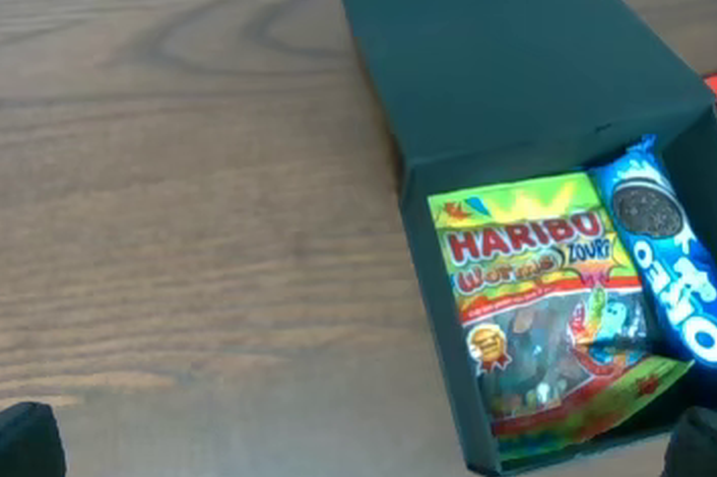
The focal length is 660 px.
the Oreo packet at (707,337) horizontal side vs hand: Right.
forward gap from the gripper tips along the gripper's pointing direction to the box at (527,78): 35.9 centimetres.
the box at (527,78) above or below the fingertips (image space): Above.
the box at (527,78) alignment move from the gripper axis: Right by 11.1 centimetres and down by 4.4 centimetres.
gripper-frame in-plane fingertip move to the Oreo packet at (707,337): Right by 21.4 centimetres and down by 17.8 centimetres.
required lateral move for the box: Right.
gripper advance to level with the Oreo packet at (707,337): 25.6 centimetres.
